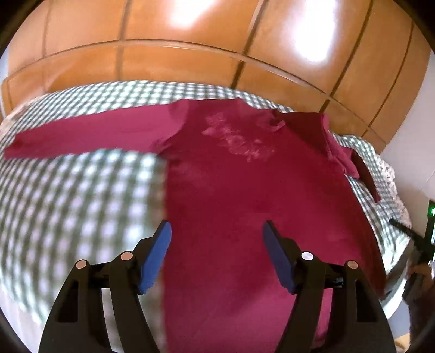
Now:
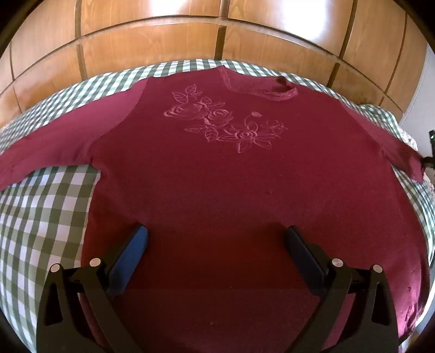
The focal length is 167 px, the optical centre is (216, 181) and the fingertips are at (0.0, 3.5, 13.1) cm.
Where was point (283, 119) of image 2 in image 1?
[273, 147]
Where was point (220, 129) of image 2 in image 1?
[237, 149]
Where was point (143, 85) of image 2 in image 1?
[186, 106]
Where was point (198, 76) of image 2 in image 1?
[222, 105]
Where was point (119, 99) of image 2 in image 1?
[163, 112]
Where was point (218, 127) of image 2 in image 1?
[236, 147]
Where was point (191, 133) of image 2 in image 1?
[220, 148]
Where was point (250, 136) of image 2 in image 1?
[253, 156]
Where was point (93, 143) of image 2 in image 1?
[158, 143]
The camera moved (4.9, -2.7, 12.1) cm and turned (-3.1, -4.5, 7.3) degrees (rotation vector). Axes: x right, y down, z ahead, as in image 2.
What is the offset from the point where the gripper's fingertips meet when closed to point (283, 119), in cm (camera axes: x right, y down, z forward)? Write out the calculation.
In image 1: (273, 147)
Lens distortion: too large to triangulate
Estimated depth ≈ 17.9 cm
Right of the camera ≈ 8.0 cm
Down from the camera ≈ -7.5 cm
From the fingertips = (right, down, depth) − fingertips = (8.0, -7.5, 17.9) − (0.0, 3.5, 13.1) = (8.0, -11.0, 4.8) cm
Between the fingers? no
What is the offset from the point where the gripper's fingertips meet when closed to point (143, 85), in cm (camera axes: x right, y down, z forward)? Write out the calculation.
In image 1: (186, 106)
Lens distortion: too large to triangulate
Estimated depth ≈ 19.8 cm
Right of the camera ≈ -10.7 cm
Down from the camera ≈ -14.2 cm
From the fingertips = (right, down, depth) − fingertips = (-10.7, -14.2, 19.8) − (0.0, 3.5, 13.1) = (-10.7, -17.7, 6.7) cm
Between the fingers? no
